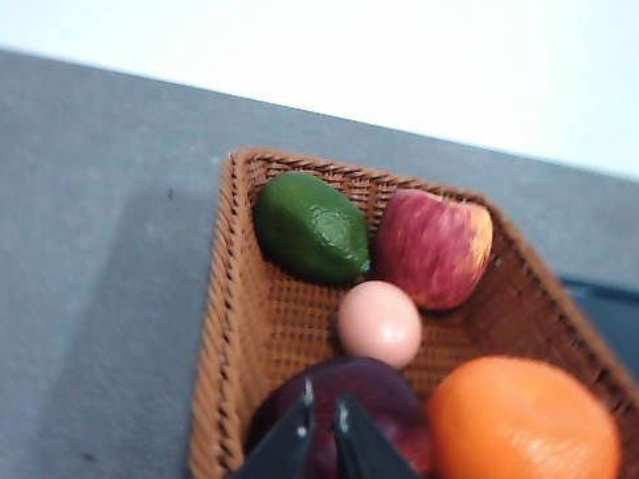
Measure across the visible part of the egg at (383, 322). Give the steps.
Physical size: about 4.5 cm
Opposite edges: (339, 310), (423, 334)
Size in the image = sqrt((423 - 339)^2 + (334 - 310)^2) = 87 px
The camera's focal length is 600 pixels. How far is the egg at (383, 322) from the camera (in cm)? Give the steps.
Distance = focal length * physical size / size in the image = 600 * 4.5 / 87 = 31.0 cm
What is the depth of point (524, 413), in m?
0.228
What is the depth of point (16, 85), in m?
0.552
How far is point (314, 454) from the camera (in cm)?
10.9
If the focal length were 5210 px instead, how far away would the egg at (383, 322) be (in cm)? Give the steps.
Distance = focal length * physical size / size in the image = 5210 * 4.5 / 87 = 269.5 cm
